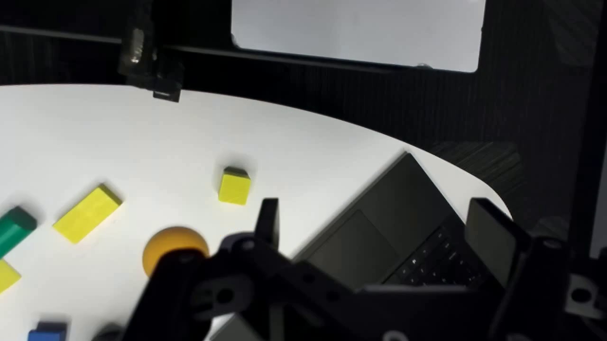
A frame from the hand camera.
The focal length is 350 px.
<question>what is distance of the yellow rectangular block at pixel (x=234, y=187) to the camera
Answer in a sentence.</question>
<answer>From the lens, the yellow rectangular block at pixel (x=234, y=187) is about 0.383m away.</answer>
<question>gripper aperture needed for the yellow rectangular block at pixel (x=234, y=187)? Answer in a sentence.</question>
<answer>A gripper closing on the yellow rectangular block at pixel (x=234, y=187) needs an opening of about 0.031m.</answer>
